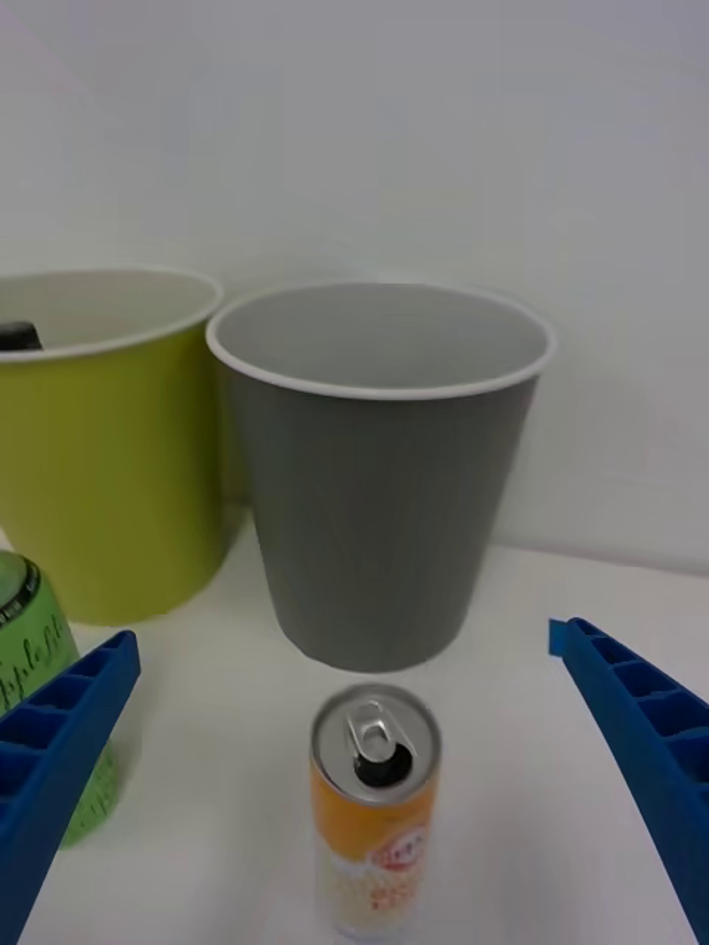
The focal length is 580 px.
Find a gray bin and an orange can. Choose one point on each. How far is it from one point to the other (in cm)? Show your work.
Gray bin: at (377, 473), depth ~ 30.2 cm
Orange can: at (374, 827), depth ~ 21.3 cm
Offset across the image ~ 13.2 cm
Depth offset = 30.2 - 21.3 = 8.9 cm
Straight-line distance = sqrt(offset across the image**2 + depth offset**2) = sqrt(13.2**2 + 8.9**2) = 15.9 cm
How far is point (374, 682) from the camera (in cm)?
40.9
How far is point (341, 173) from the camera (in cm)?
39.5
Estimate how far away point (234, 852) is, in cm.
31.1
